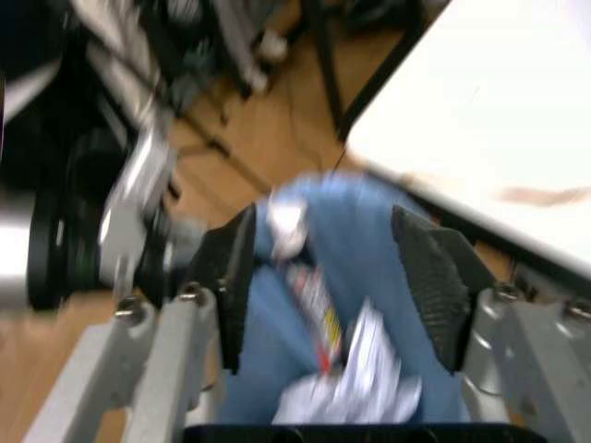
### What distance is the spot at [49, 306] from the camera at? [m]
about 0.197 meters

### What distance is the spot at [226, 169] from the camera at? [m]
about 1.709 meters

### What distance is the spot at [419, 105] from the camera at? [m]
about 0.300 meters

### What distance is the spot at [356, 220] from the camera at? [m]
about 0.227 meters

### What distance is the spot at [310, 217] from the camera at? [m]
about 0.232 meters

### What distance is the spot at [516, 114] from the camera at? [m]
about 0.251 meters

